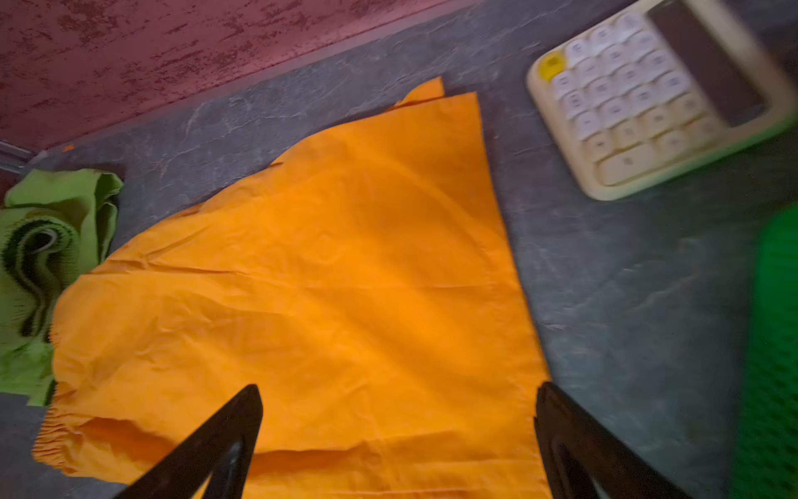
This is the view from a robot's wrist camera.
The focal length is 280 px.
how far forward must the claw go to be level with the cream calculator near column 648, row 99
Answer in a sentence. The approach-axis offset between the TCP and the cream calculator near column 648, row 99 is 6.2 inches.
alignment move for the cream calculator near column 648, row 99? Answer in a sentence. The in-plane displacement between the gripper axis and the cream calculator near column 648, row 99 amounts to 7.2 inches right and 3.3 inches up.
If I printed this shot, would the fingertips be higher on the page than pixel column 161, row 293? No.
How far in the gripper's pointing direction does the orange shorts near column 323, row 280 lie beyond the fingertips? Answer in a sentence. Projected onto the approach axis, the distance from the fingertips to the orange shorts near column 323, row 280 comes to 6.5 inches.
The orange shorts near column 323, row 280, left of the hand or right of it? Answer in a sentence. Aligning the TCP with the orange shorts near column 323, row 280 requires a shift to the left.
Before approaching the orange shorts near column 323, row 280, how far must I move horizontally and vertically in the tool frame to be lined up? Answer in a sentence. To line the gripper up with the orange shorts near column 323, row 280 in its own frame, it should move 2.5 inches left and 2.5 inches down.
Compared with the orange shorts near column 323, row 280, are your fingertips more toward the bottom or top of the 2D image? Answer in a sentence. The fingertips are closer to the bottom edge than the orange shorts near column 323, row 280.
